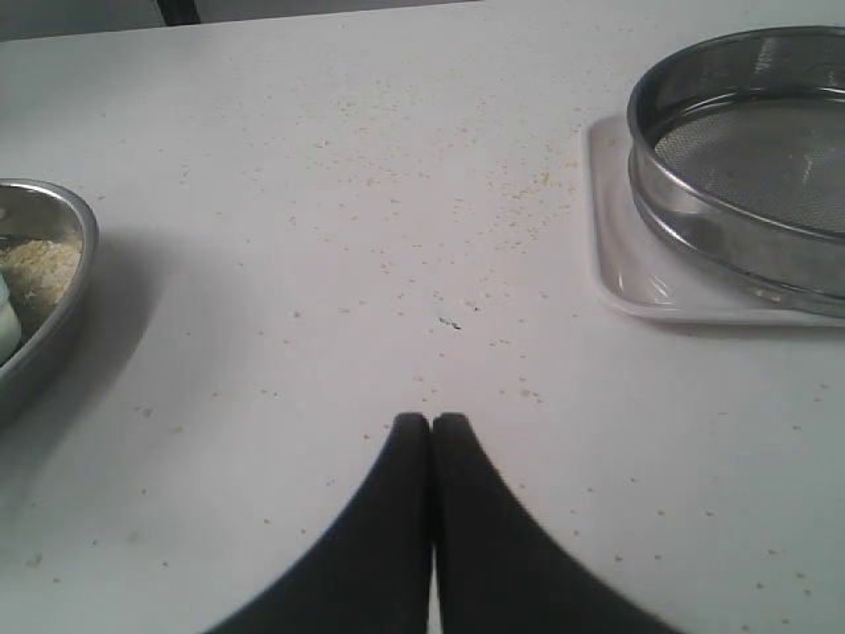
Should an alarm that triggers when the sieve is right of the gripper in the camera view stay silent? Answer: No
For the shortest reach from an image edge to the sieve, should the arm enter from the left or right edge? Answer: Right
